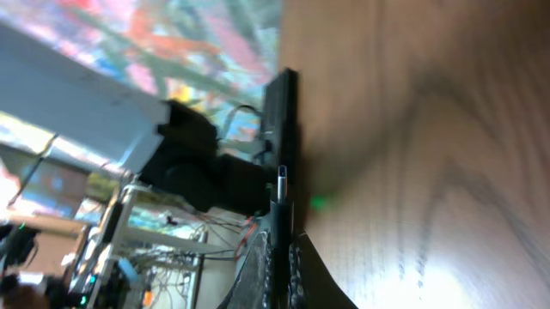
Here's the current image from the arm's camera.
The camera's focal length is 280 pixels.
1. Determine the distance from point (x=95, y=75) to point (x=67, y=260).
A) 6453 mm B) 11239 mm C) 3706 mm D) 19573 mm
C
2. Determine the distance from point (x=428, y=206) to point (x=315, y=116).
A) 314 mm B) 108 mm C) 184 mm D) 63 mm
C
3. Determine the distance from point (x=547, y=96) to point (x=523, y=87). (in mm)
15 mm
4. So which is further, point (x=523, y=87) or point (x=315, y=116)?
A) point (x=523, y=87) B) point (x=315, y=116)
B
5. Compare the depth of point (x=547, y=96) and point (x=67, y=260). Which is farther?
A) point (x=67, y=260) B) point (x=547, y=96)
A
